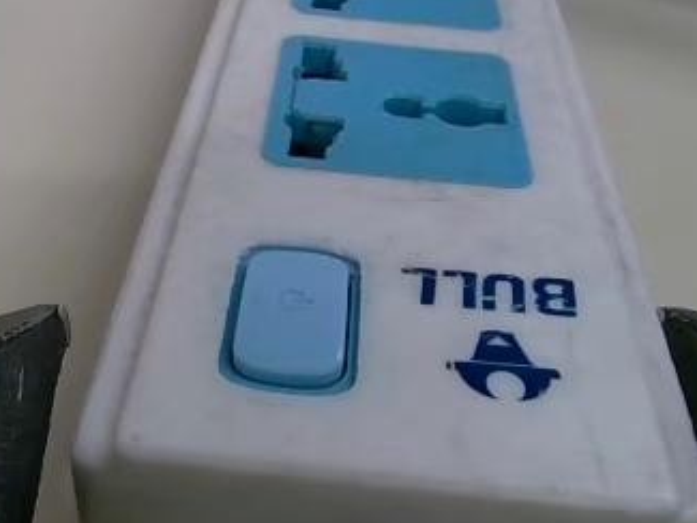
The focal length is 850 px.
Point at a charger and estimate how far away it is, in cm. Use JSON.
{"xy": [382, 425], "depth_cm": 7.4}
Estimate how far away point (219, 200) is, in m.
0.10
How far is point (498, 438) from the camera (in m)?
0.07
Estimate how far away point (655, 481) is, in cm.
7.0
